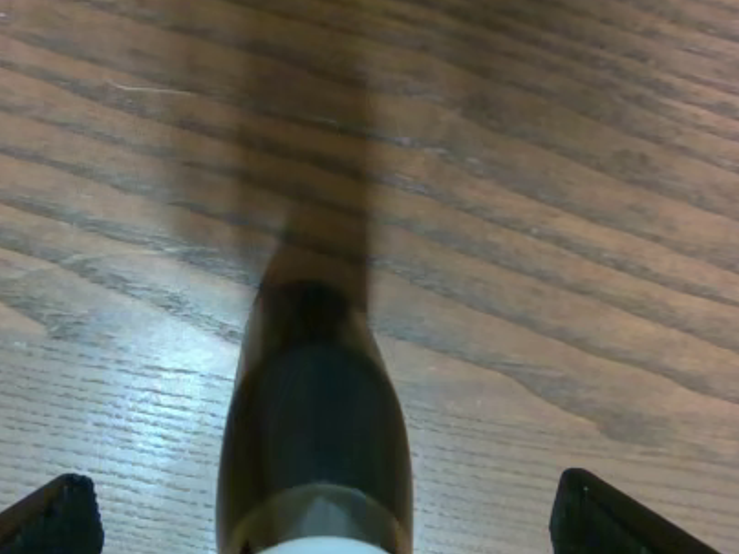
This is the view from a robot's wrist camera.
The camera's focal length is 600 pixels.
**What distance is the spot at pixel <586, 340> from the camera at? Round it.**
About 18 centimetres

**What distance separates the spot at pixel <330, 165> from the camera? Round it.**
About 15 centimetres

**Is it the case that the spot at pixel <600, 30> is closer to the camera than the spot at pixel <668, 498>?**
Yes

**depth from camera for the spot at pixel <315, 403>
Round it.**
About 10 centimetres

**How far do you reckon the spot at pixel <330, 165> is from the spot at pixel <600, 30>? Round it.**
About 8 centimetres

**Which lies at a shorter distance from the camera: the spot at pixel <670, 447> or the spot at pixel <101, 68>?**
The spot at pixel <101, 68>

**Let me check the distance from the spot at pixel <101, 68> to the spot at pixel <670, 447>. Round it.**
About 19 centimetres

